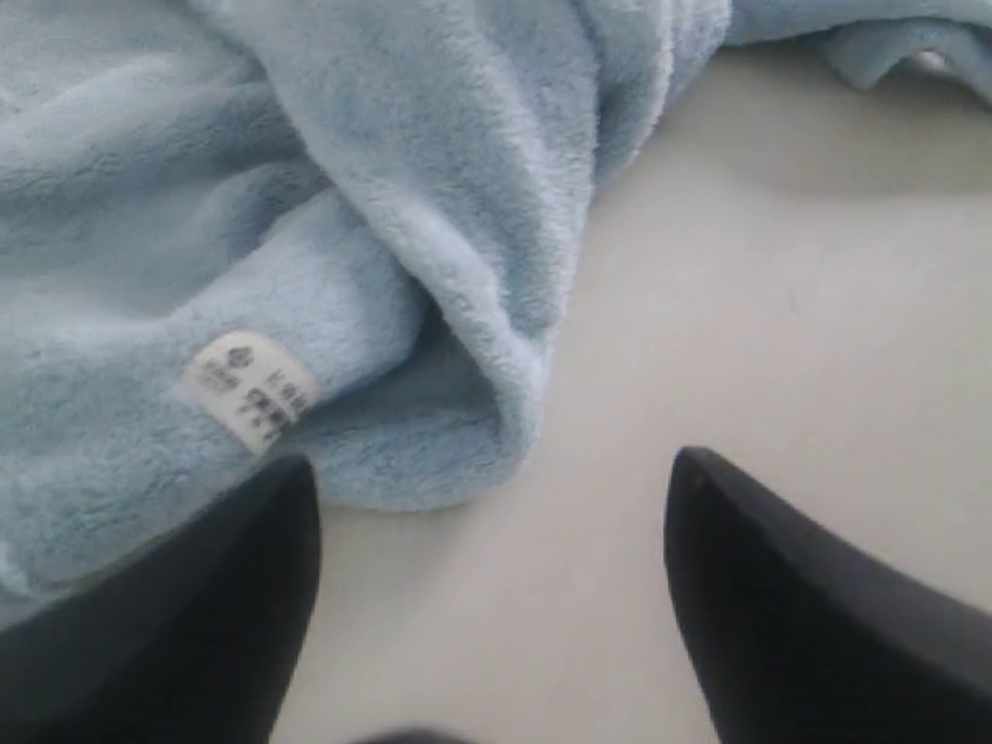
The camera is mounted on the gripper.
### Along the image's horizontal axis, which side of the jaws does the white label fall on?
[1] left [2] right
1

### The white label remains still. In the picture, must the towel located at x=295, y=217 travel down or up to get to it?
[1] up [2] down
2

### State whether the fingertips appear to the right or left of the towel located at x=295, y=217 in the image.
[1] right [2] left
1

